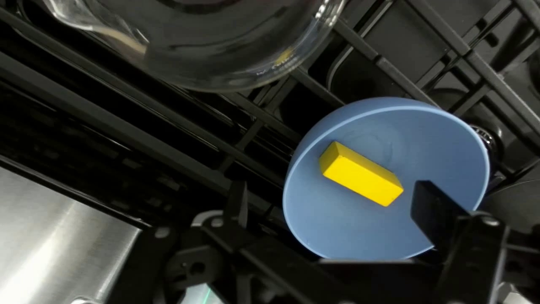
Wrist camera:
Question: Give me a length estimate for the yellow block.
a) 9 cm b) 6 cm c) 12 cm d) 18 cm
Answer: a)

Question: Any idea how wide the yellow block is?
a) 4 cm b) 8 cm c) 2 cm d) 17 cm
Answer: a)

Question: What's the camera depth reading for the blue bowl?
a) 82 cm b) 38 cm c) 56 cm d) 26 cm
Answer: d)

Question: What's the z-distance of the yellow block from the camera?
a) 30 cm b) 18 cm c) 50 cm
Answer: a)

